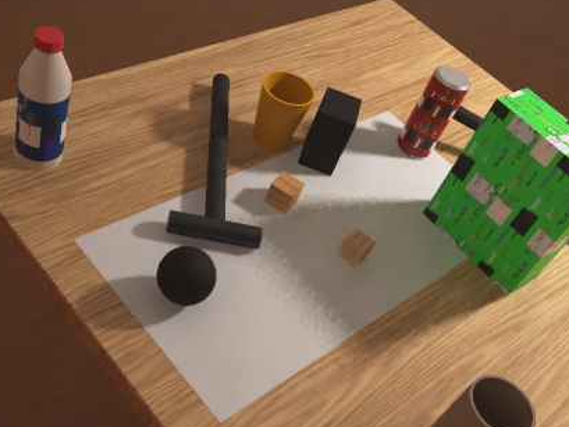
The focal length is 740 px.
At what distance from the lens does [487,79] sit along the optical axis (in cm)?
133.1

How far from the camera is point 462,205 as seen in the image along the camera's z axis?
3.183ft

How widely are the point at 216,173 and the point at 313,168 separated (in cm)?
16.0

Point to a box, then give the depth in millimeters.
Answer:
[522,189], 900 millimeters

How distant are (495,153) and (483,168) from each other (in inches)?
1.09

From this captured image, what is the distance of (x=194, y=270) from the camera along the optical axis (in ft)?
2.467

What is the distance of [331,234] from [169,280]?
262mm

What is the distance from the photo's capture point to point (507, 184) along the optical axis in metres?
0.913

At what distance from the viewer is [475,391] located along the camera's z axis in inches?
29.26

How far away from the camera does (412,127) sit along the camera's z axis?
1076 mm

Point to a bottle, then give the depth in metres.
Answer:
(43,102), 0.790 metres

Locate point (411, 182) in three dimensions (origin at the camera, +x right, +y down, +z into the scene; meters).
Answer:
(0.178, -0.043, 1.062)

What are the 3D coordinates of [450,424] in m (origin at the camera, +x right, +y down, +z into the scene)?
(0.160, 0.205, 0.725)

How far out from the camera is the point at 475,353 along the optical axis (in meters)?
0.877

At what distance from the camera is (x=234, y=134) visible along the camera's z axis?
3.341ft

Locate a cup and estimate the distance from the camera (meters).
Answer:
[277, 113], 0.963 meters
